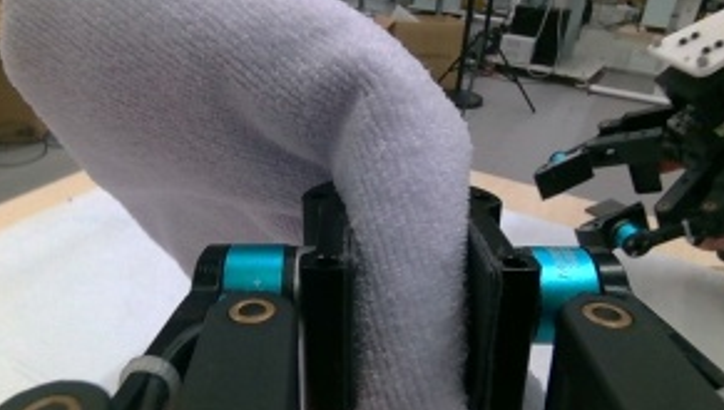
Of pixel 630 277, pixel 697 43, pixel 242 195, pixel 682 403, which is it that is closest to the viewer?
pixel 682 403

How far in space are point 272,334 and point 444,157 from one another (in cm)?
4.1

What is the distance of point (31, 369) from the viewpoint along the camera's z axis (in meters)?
0.275

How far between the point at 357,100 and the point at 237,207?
0.037 m

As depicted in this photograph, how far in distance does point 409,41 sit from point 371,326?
286.7 cm

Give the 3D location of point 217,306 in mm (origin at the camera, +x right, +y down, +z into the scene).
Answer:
(-19, 13, 70)

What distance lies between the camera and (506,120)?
2.633m

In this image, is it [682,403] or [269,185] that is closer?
[682,403]

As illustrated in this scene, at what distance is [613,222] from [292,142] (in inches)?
10.86

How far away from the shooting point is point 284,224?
0.349ft

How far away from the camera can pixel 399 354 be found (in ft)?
0.272

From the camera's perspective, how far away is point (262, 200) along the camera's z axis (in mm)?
102

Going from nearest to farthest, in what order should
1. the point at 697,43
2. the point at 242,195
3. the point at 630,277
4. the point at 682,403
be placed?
the point at 682,403 < the point at 242,195 < the point at 697,43 < the point at 630,277

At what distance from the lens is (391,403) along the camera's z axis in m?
0.083

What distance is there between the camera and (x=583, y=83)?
3266mm

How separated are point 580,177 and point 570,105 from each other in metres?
2.766

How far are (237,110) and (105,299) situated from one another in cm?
28.2

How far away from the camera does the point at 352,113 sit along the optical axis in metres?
0.089

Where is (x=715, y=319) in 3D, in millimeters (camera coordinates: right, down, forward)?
(230, 75, 359)

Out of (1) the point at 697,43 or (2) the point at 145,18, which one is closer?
(2) the point at 145,18

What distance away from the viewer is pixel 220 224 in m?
0.119

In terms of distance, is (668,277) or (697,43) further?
(668,277)

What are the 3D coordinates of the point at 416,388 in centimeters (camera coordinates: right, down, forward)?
(0.8, 2.8, 8.3)
